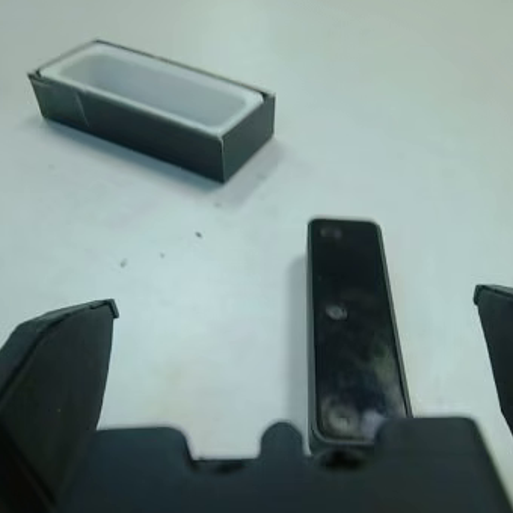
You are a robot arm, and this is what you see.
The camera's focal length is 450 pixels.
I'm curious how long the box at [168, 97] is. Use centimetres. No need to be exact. 11 cm.
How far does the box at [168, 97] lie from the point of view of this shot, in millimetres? 217 mm.
